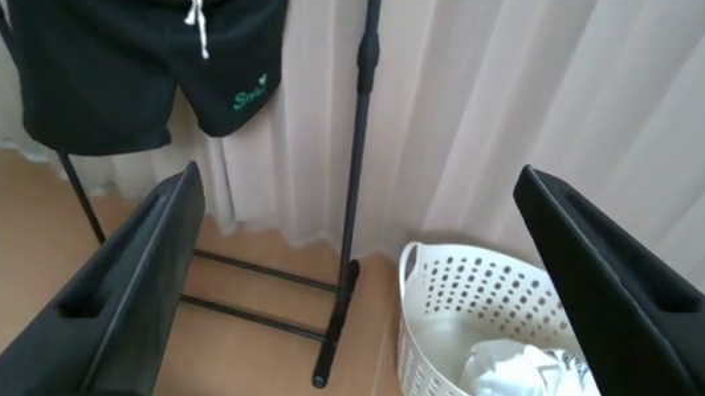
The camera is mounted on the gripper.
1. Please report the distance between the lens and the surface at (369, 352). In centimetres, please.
124.6 centimetres
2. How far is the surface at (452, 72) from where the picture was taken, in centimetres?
99.5 centimetres
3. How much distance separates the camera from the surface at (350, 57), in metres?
1.038 metres
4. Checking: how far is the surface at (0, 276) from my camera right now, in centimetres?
126.4 centimetres
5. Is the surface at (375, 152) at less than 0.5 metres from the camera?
no
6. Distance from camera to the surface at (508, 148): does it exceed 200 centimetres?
no
